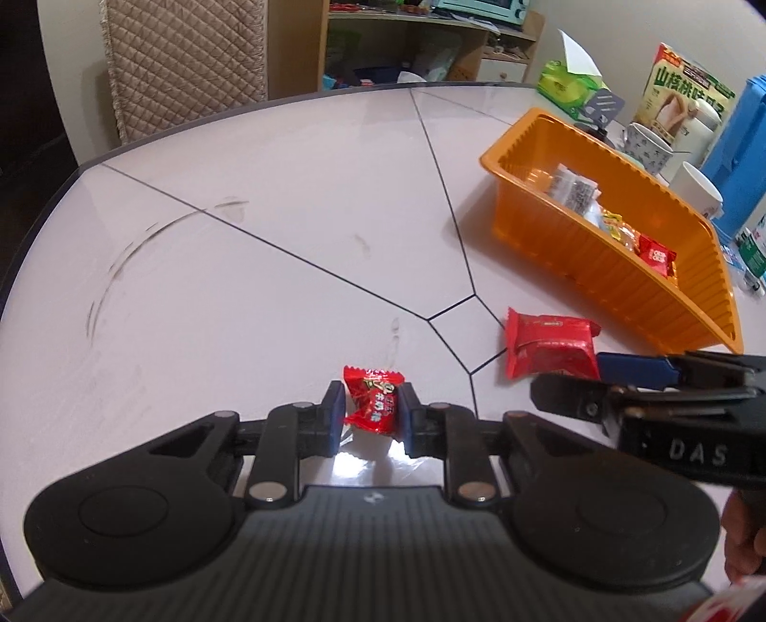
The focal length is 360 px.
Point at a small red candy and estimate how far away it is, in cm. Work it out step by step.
Location: (372, 399)
Endpoints: (364, 430), (375, 369)
Apparent size = sqrt((375 - 364)^2 + (430 - 369)^2) = 62 px
Physical size ≈ 2.8 cm
Depth = focal length * physical size / apparent size = 360 * 2.8 / 62 = 16.3 cm
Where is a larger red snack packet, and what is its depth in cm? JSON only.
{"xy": [550, 346], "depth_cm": 18.6}
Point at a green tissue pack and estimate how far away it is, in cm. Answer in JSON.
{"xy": [567, 86], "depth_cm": 52.0}
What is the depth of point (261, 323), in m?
0.213
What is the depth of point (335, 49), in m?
1.049
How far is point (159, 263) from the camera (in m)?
0.229
